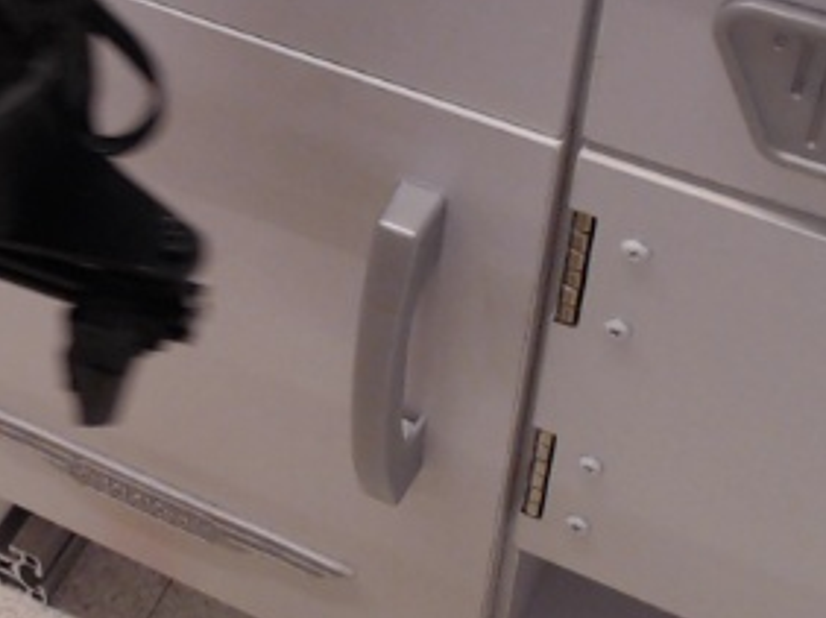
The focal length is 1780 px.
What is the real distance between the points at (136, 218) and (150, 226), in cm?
0.4
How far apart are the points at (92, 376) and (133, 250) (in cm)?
4.3
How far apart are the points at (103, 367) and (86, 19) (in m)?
0.077
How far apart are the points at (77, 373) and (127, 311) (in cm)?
3.0
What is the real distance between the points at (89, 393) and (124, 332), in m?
0.033
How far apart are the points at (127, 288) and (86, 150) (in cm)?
3.1
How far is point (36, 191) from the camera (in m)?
0.378
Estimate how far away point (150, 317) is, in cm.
38.7
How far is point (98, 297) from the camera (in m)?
0.379
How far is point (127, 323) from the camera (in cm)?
37.9
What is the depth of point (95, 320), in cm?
37.8
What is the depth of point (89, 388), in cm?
40.4
